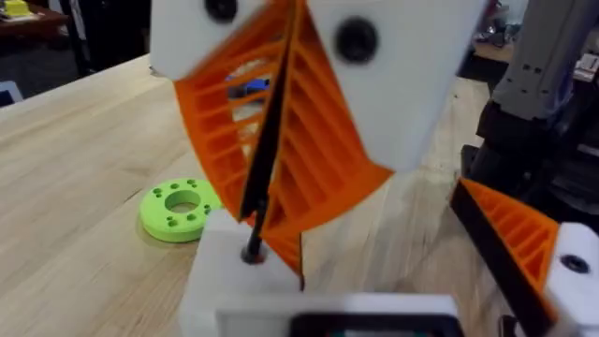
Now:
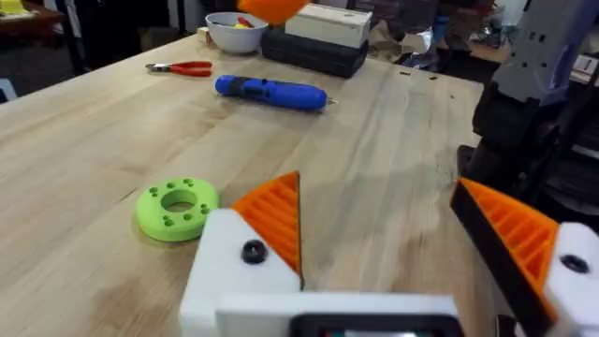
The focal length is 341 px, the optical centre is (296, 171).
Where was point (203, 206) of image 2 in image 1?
[206, 206]
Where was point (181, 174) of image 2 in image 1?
[184, 175]
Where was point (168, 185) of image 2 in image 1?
[172, 186]
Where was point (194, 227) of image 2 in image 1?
[198, 227]
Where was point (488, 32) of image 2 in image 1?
[492, 31]
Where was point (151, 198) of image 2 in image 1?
[155, 199]
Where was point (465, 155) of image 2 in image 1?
[469, 155]
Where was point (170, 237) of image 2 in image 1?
[174, 237]
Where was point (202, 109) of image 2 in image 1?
hidden
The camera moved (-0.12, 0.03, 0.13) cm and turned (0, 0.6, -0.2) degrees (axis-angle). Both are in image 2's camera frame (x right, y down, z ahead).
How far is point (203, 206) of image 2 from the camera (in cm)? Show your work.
Same point in image 1: (206, 206)
Lens distortion: small
Without the rotation = (206, 206) rotated by (0, -0.6, 0.2) degrees = (202, 206)
Parallax in x = 202 - 203 = -1 px, too small to triangulate
Depth: about 37.5 cm
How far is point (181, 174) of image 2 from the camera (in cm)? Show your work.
Same point in image 1: (184, 175)
Lens distortion: small
Without the rotation = (184, 175) rotated by (0, -0.6, 0.2) degrees = (180, 175)
Parallax in x = 180 - 181 = -1 px, too small to triangulate
Depth: about 44.2 cm
